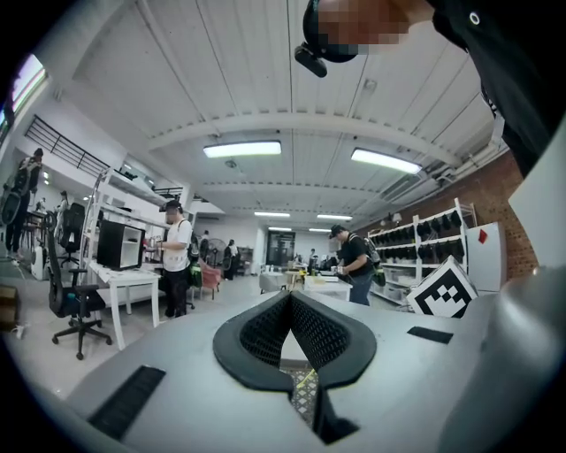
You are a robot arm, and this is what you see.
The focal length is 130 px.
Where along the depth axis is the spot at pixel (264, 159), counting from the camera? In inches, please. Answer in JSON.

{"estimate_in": 94.8}

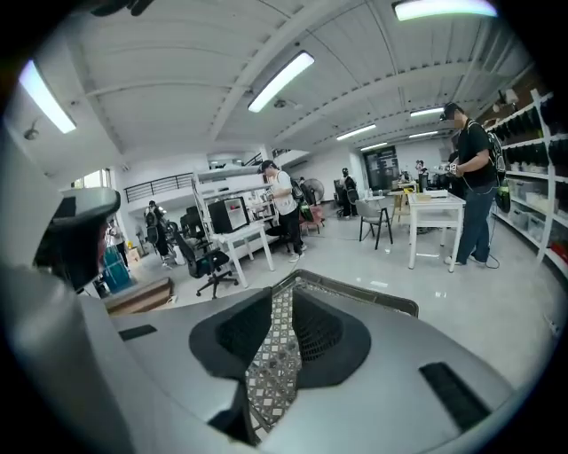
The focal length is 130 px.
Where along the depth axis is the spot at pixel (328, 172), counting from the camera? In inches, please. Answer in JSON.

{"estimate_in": 197.1}

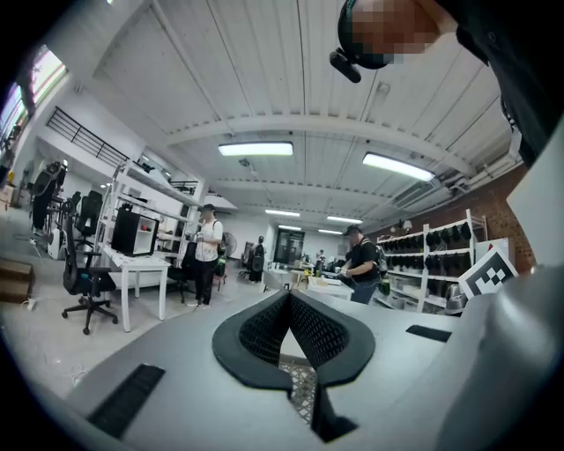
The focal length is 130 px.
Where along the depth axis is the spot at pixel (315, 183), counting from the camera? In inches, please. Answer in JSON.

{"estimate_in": 123.3}

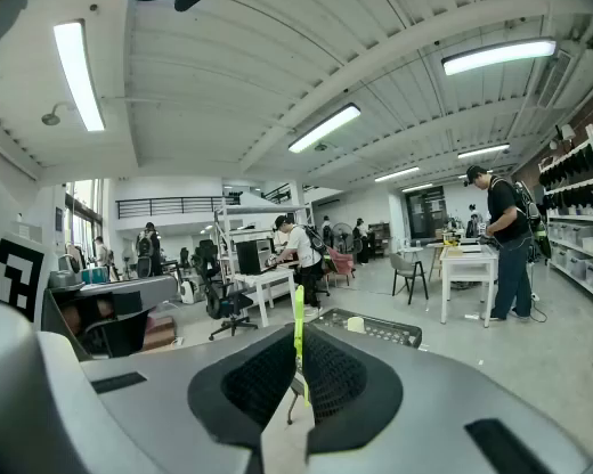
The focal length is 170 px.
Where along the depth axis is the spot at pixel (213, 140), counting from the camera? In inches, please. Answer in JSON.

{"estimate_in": 95.3}

